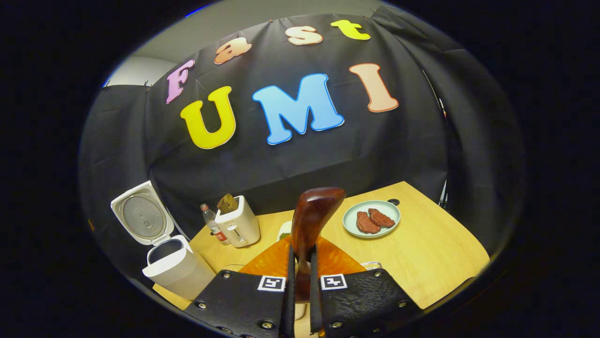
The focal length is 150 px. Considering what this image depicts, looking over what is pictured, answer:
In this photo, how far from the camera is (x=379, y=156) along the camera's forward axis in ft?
2.138

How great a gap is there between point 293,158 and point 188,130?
0.633 m

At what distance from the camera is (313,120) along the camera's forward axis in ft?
2.109

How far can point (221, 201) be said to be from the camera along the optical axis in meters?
0.545

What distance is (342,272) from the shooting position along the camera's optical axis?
0.237 feet

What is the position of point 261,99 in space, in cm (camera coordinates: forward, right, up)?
(62.2, -19.2, 38.7)

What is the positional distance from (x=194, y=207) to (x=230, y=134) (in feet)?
1.937

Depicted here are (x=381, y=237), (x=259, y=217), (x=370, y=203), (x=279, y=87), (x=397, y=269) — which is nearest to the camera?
(x=397, y=269)

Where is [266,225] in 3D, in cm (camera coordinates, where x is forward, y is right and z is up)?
(64.1, -16.5, -28.4)

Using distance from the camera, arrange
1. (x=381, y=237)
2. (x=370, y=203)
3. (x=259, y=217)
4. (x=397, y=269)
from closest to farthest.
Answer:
(x=397, y=269), (x=381, y=237), (x=370, y=203), (x=259, y=217)

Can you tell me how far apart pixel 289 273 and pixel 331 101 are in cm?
70.8

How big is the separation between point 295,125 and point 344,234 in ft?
1.795

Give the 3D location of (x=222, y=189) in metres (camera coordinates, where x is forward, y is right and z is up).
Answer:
(0.738, -0.431, -0.115)

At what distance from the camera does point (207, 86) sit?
58.9cm

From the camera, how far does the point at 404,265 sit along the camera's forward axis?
9.31 inches

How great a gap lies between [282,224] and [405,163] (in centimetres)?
68.7

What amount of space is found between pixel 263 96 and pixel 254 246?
0.746m

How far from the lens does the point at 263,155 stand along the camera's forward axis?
0.690 m

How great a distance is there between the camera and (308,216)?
86 millimetres

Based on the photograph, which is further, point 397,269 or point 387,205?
point 387,205

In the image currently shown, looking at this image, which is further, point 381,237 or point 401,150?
point 401,150

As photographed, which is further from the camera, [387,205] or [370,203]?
[370,203]

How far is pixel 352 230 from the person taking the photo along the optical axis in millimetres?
452
